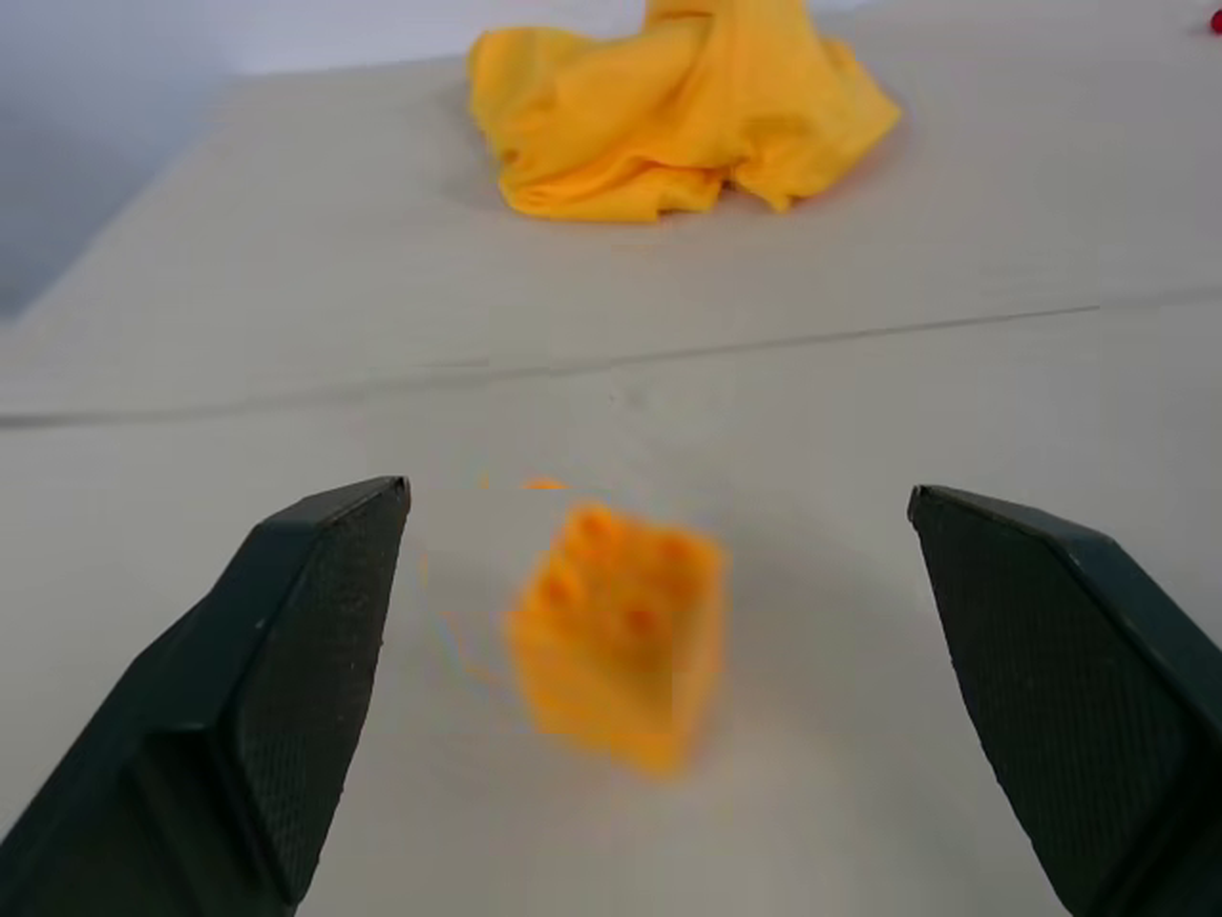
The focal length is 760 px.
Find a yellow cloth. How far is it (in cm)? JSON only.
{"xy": [631, 128], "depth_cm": 35.4}
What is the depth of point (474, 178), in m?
0.42
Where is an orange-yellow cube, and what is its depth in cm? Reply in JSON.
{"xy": [617, 625], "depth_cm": 17.2}
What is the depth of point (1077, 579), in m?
0.07
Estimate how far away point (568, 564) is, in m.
0.19
